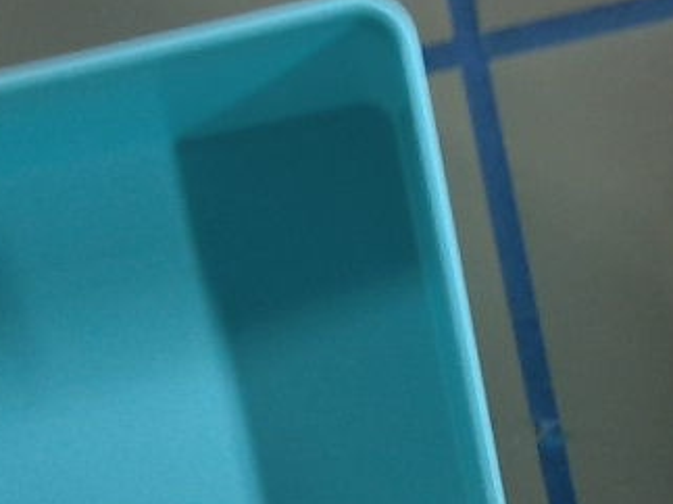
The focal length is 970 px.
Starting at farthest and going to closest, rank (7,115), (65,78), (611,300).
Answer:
(611,300)
(7,115)
(65,78)

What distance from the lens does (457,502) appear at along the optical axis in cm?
34.2

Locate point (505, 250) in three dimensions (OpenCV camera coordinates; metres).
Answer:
(0.060, 0.000, 0.340)

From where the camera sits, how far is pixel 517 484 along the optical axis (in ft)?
1.118

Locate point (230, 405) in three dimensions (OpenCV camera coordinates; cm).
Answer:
(-3.8, 5.5, 35.0)

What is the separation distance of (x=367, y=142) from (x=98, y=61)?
117 millimetres

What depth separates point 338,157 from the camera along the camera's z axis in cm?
34.4

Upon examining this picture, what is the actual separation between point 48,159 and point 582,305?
19.3cm

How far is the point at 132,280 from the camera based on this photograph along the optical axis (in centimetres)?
35.2

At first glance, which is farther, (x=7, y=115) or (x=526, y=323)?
(x=526, y=323)

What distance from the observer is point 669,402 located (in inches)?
13.17

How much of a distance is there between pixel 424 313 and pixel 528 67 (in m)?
0.093

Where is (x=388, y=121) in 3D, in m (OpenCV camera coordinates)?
(0.018, -0.045, 0.341)

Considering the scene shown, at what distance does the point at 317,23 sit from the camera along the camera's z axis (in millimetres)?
246

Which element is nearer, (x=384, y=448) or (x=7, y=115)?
(x=7, y=115)

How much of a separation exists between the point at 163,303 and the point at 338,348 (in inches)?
2.55

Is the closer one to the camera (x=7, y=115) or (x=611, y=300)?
(x=7, y=115)

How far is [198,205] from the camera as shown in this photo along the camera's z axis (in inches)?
13.75

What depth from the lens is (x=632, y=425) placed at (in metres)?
0.336

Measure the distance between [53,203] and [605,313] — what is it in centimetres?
20.0

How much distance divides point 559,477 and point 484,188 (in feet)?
0.351

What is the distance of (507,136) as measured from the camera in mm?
339

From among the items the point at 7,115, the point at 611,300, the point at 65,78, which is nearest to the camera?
the point at 65,78
